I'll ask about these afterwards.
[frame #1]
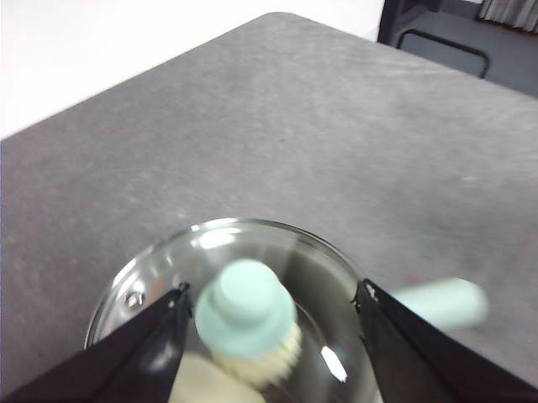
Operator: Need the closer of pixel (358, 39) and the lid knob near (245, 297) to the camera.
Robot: lid knob near (245, 297)
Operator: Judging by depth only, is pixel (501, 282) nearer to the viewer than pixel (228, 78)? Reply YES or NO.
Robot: YES
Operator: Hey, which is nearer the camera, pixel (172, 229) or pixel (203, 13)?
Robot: pixel (172, 229)
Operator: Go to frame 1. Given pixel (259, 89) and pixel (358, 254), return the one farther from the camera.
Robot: pixel (259, 89)
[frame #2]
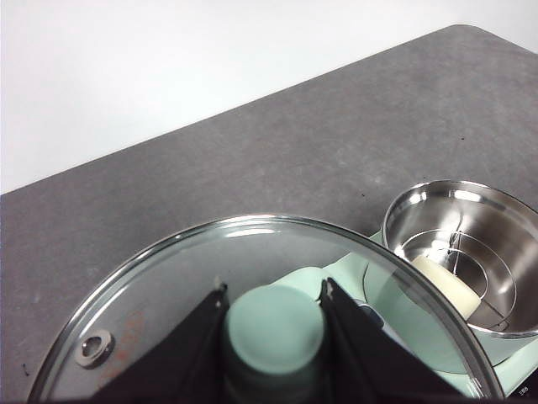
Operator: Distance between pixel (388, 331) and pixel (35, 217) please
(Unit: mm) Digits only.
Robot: 523
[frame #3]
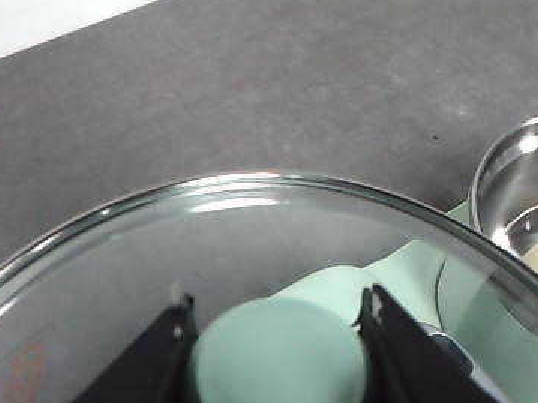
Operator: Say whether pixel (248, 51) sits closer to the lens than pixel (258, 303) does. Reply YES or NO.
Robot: NO
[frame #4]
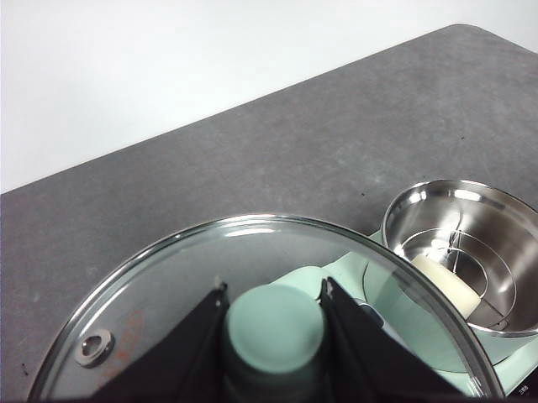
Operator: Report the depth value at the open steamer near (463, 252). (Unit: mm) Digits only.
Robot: 402
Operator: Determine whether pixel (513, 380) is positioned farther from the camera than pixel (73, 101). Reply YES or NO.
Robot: NO
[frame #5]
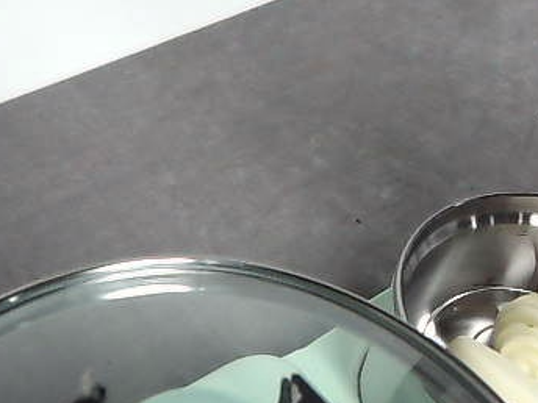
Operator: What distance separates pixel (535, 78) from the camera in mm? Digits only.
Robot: 707
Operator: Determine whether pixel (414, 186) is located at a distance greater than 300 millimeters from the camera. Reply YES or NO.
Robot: YES
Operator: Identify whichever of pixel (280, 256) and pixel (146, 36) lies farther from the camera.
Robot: pixel (146, 36)
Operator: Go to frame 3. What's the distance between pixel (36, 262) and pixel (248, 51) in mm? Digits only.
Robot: 478
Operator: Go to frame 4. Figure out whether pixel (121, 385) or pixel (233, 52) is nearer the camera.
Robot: pixel (121, 385)
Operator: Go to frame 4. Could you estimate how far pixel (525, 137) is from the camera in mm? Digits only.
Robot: 636
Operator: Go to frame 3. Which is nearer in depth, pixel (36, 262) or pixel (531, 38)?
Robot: pixel (36, 262)
